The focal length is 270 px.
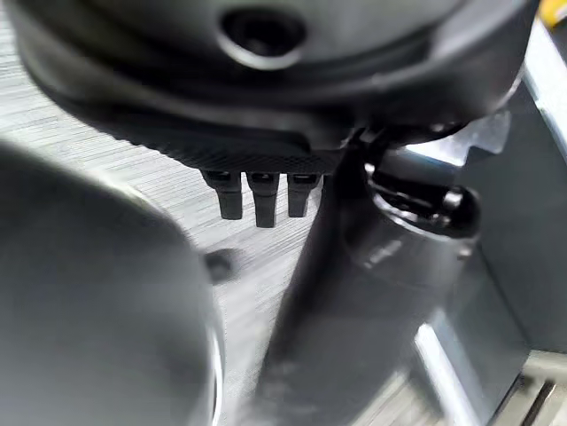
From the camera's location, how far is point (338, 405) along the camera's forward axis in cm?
8.8

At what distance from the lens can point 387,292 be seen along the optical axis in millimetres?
67

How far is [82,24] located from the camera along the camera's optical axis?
1.70 inches

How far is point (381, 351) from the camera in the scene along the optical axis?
2.97 inches

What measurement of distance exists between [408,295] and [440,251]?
14mm

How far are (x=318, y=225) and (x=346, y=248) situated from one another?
0.012 meters

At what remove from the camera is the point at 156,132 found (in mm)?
62

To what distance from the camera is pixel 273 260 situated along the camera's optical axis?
0.651 metres

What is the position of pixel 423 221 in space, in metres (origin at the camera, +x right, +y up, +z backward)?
(0.029, 0.000, -0.061)

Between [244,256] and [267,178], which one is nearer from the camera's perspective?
[267,178]

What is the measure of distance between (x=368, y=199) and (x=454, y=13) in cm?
3.4

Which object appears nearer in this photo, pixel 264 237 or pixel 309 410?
pixel 309 410

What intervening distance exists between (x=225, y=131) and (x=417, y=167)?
1.75 inches

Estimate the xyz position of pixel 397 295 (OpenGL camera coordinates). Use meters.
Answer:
(0.025, -0.018, -0.067)

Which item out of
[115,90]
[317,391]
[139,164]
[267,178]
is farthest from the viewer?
[139,164]

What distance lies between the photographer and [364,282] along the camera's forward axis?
67mm

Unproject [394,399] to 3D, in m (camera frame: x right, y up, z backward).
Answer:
(0.265, -0.476, -0.722)

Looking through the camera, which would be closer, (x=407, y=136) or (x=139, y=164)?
(x=407, y=136)

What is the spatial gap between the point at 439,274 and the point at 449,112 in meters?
0.036

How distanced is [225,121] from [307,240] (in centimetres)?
4.2

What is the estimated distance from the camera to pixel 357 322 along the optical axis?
7.3cm

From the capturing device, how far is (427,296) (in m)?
0.066

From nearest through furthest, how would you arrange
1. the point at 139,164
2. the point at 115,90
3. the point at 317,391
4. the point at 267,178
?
the point at 115,90 < the point at 317,391 < the point at 267,178 < the point at 139,164
